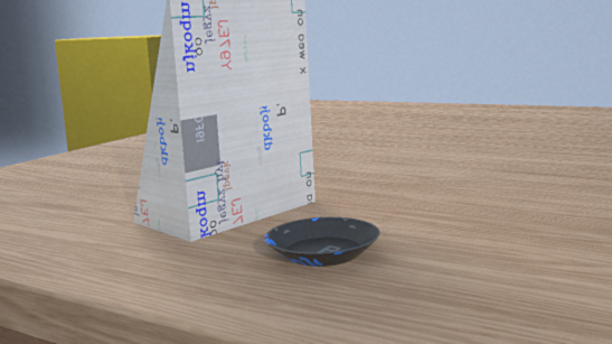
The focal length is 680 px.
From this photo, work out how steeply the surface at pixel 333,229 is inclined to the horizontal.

Approx. 43°

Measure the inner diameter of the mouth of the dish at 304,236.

Approx. 62 mm

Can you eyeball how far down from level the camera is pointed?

Approx. 13°

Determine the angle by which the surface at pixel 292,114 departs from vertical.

Approx. 0°

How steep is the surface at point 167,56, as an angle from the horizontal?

Approx. 90°

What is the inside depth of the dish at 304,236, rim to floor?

Approx. 9 mm

